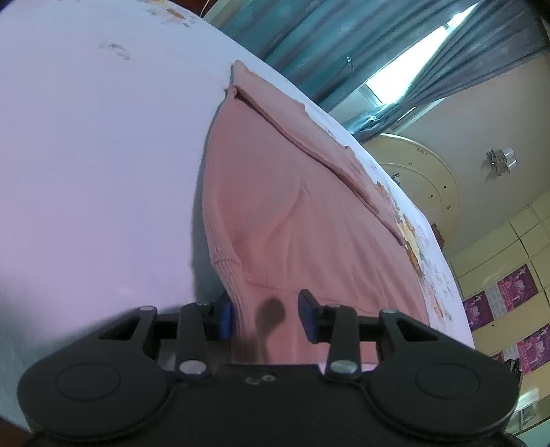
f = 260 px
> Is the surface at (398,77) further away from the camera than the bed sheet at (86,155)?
Yes
